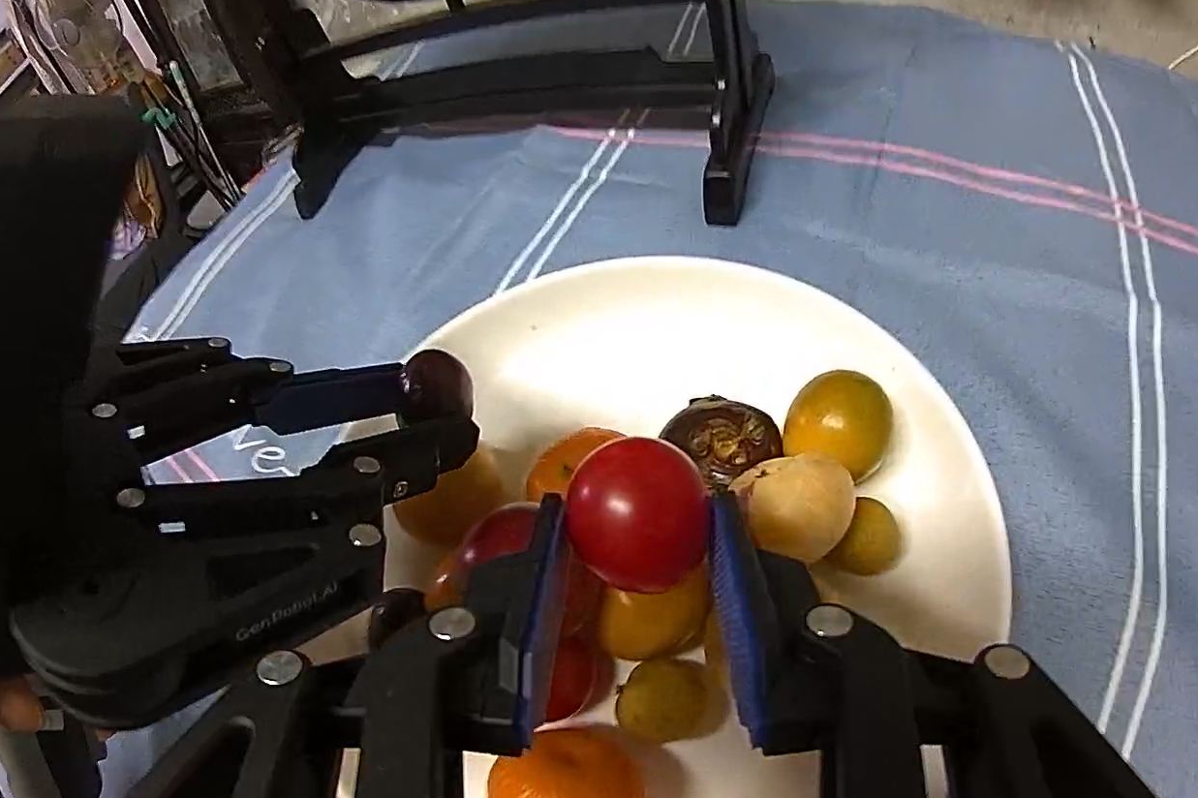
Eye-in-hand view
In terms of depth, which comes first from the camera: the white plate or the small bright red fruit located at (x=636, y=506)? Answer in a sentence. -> Between the white plate and the small bright red fruit located at (x=636, y=506), the lens is nearest to the small bright red fruit.
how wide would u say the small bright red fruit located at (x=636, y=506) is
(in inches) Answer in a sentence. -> A grasp on the small bright red fruit located at (x=636, y=506) requires a jaw opening of about 1 inch.
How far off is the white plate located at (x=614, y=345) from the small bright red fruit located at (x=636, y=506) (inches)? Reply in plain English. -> Straight-line distance, the small bright red fruit located at (x=636, y=506) to the white plate located at (x=614, y=345): 6 inches.
